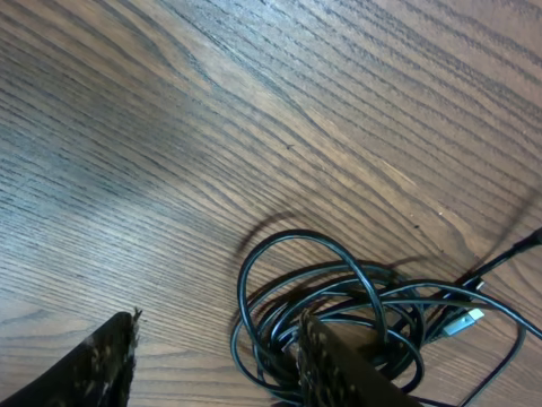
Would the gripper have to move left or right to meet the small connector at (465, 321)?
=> right
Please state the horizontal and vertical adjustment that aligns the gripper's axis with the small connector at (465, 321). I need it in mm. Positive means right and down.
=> [178, 121]
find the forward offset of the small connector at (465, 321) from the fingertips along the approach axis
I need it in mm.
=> 130
